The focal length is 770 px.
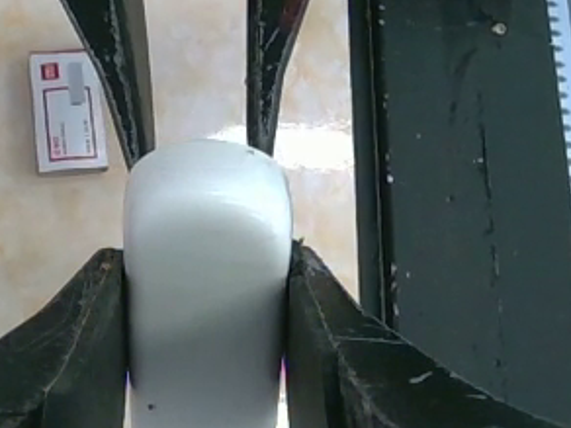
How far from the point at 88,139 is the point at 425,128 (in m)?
0.203

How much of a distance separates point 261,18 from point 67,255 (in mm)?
277

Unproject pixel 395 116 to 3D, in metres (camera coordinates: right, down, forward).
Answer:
(0.066, -0.060, 0.473)

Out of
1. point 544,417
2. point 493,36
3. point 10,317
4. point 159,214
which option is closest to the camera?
point 159,214

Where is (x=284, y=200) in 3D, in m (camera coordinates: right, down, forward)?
(0.000, -0.002, 0.127)

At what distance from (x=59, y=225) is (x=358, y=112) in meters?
0.194

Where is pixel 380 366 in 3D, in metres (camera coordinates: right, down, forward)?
(0.011, 0.017, 0.090)

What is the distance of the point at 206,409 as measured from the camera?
136mm

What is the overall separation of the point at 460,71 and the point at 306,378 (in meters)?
0.407

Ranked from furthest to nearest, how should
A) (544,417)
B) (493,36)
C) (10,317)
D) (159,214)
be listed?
1. (493,36)
2. (544,417)
3. (10,317)
4. (159,214)

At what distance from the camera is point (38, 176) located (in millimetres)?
419

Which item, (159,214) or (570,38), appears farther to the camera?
(570,38)

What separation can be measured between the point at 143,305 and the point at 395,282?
13.30 inches

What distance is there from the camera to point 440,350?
17.65 inches

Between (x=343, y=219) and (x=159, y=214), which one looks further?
(x=343, y=219)

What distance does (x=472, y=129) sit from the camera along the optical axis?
1.577 ft

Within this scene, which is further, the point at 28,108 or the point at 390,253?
the point at 390,253

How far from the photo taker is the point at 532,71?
0.497 metres

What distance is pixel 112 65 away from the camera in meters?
0.176

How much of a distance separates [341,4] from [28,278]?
0.255 metres

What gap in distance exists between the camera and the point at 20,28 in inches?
17.09

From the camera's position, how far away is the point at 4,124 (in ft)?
1.381

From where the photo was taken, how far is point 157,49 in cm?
45.0
